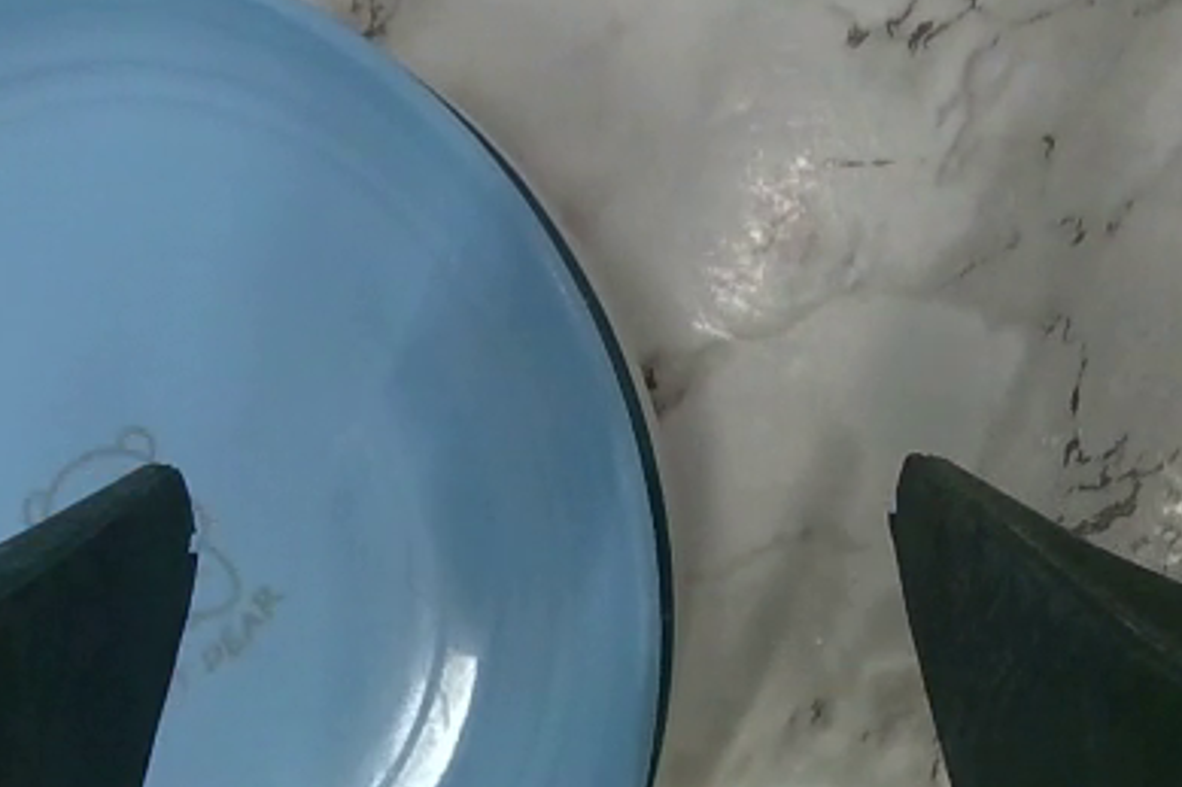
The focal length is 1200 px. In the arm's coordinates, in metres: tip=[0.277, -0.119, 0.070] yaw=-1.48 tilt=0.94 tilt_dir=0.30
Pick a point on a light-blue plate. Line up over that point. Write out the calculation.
Light-blue plate: at (50, 220)
Going straight down, the gripper lands at: (580, 480)
Gap right in the picture: about -0.093 m
Gap up in the picture: about 0.042 m
Picture right, in the arm's axes = (cos(yaw), sin(yaw)) = (cos(-1.48), sin(-1.48)) = (0.091, -0.996)
Picture up, in the arm's axes = (-sin(yaw), cos(yaw)) = (0.996, 0.091)
Move = gap right * picture right + gap up * picture up = -0.093 * (0.091, -0.996) + 0.042 * (0.996, 0.091) = (0.033, 0.096) m
Target = tip + move = (0.277, -0.119) + (0.033, 0.096) = (0.310, -0.023) m
Length of the move = sqrt(0.033^2 + 0.096^2) = 0.102 m
Already lined up (within 0.02 m)? 0.102 >= 0.02, so no
